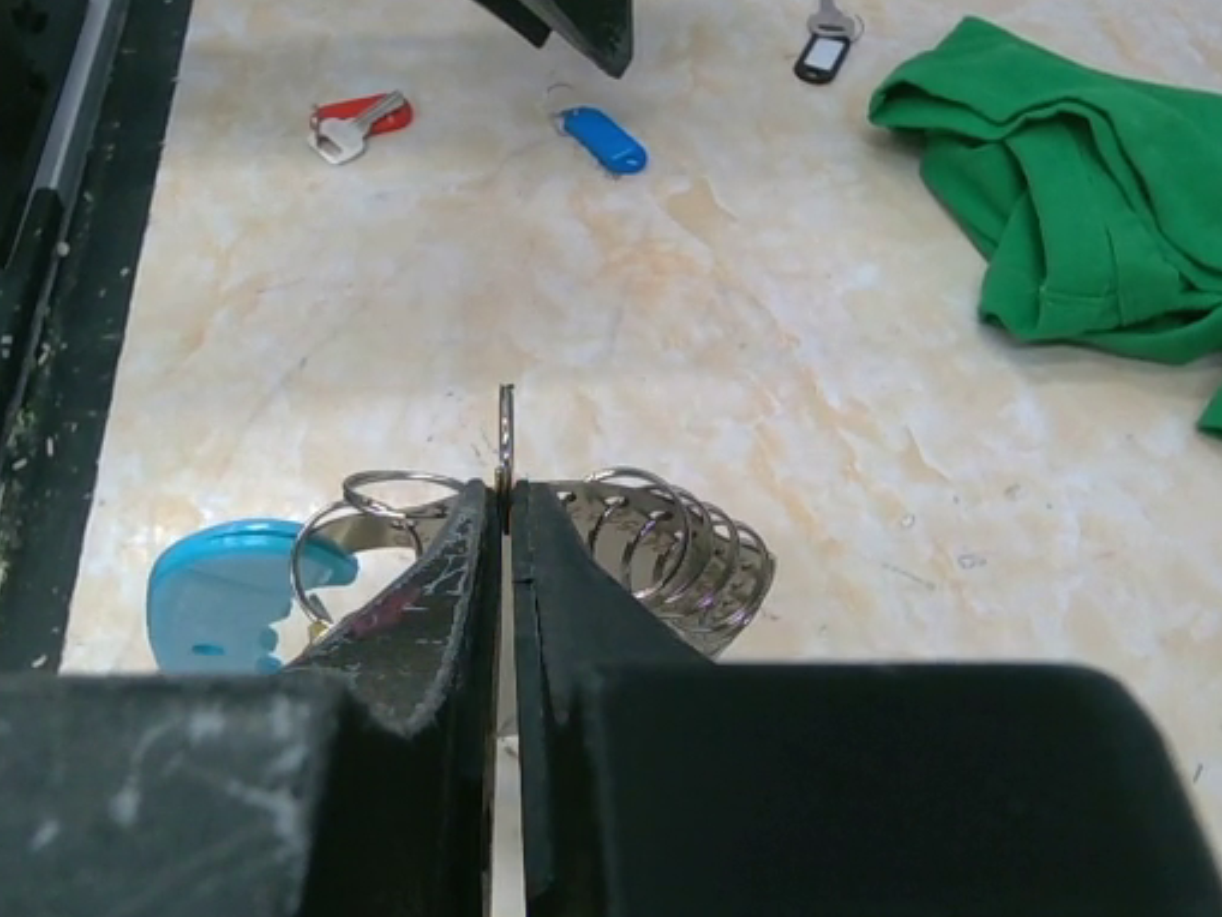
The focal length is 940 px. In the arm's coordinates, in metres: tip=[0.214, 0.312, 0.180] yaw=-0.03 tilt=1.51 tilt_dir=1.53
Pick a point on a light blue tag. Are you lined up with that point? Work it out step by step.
Light blue tag: at (217, 596)
Where the gripper would land if it went straight down: (467, 773)
Gap right in the image ≈ -0.055 m
Gap up in the image ≈ 0.002 m
Image right, in the arm's axes = (cos(yaw), sin(yaw)) = (cos(-0.03), sin(-0.03)) = (1.000, -0.030)
Image up, in the arm's axes = (-sin(yaw), cos(yaw)) = (0.030, 1.000)
Move = gap right × image right + gap up × image up = -0.055 × (1.000, -0.030) + 0.002 × (0.030, 1.000) = (-0.055, 0.004) m
New position = tip + move = (0.214, 0.312) + (-0.055, 0.004) = (0.159, 0.316) m
Distance to move = √((-0.055)² + 0.004²) = 0.055 m
Lined up (within 0.02 m)? 0.055 ≥ 0.02, so no
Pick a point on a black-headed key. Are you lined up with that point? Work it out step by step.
Black-headed key: at (824, 37)
Where the gripper would land if it went straight down: (467, 773)
Gap right in the image ≈ 0.178 m
Gap up in the image ≈ 0.379 m
Image right, in the arm's axes = (cos(yaw), sin(yaw)) = (cos(-0.03), sin(-0.03)) = (1.000, -0.030)
Image up, in the arm's axes = (-sin(yaw), cos(yaw)) = (0.030, 1.000)
Move = gap right × image right + gap up × image up = 0.178 × (1.000, -0.030) + 0.379 × (0.030, 1.000) = (0.189, 0.374) m
New position = tip + move = (0.214, 0.312) + (0.189, 0.374) = (0.403, 0.686) m
Distance to move = √(0.189² + 0.374²) = 0.419 m
Lined up (within 0.02 m)? 0.419 ≥ 0.02, so no
